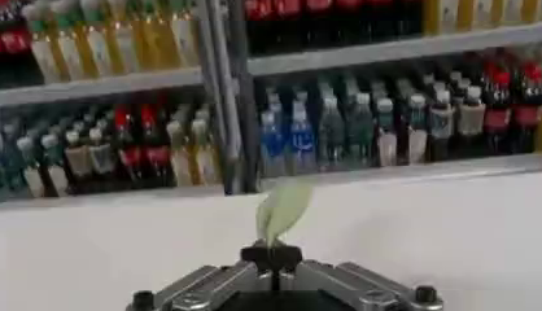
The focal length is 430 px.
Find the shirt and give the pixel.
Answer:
(283, 209)

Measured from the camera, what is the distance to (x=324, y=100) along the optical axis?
110.8 centimetres

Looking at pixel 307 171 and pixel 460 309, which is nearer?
pixel 460 309

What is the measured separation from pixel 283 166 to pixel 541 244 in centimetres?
87.2

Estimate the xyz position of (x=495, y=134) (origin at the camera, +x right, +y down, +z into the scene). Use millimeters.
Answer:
(573, -54, 1104)

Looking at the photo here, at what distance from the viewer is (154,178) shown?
1.204 m

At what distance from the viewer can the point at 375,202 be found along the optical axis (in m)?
0.364

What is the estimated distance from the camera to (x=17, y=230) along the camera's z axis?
0.387m

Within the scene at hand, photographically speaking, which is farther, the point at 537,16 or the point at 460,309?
the point at 537,16

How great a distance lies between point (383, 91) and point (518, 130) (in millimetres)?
350

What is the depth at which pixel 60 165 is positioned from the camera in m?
1.189

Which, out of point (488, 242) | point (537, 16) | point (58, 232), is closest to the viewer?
point (488, 242)

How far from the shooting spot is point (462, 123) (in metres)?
1.095

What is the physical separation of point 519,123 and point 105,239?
1.070m

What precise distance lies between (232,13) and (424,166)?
61.4 centimetres

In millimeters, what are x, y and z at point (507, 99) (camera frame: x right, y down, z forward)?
(584, -139, 1072)

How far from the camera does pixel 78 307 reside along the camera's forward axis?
11.48 inches

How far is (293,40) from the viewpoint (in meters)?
1.060
